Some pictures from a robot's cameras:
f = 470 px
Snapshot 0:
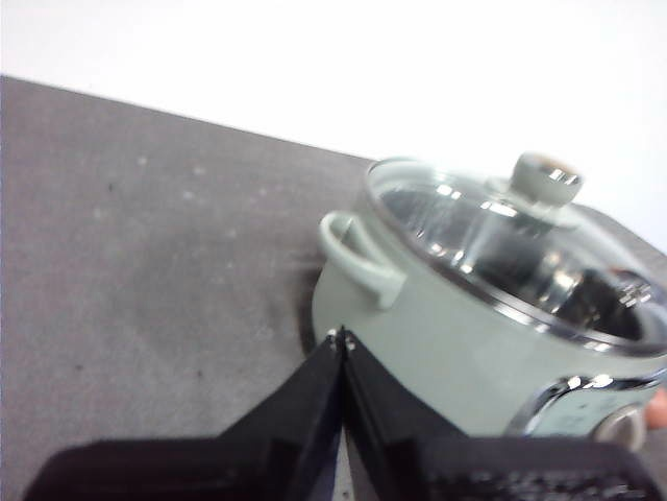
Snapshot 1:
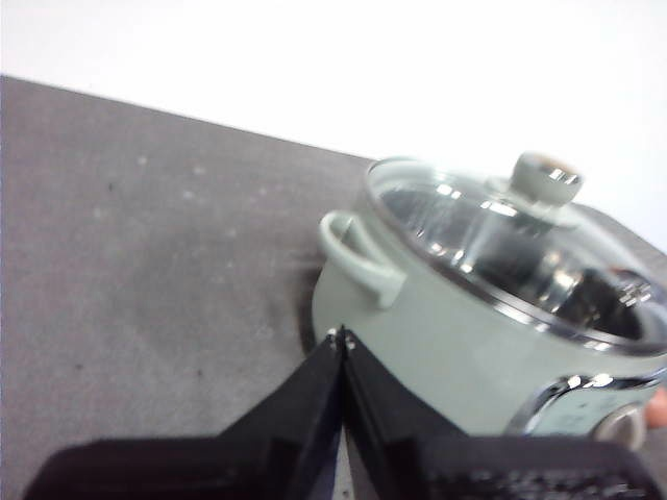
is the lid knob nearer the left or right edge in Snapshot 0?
Right
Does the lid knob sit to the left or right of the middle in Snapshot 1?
Right
